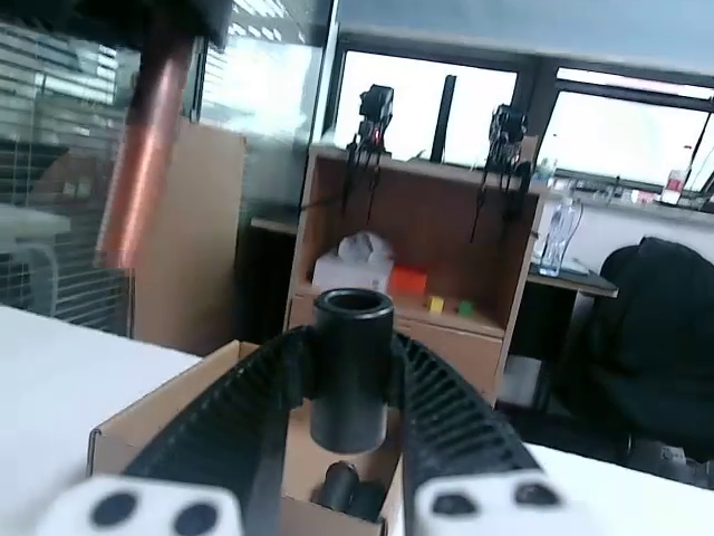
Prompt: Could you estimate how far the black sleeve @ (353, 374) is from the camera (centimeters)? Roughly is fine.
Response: It's about 13 centimeters away.

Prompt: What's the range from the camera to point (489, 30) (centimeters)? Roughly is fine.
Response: Point (489, 30) sits about 264 centimeters away.

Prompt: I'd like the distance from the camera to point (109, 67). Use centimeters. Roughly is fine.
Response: About 116 centimeters from the camera.

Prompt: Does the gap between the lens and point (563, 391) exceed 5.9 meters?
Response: No

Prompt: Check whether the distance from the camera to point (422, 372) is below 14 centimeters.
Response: Yes

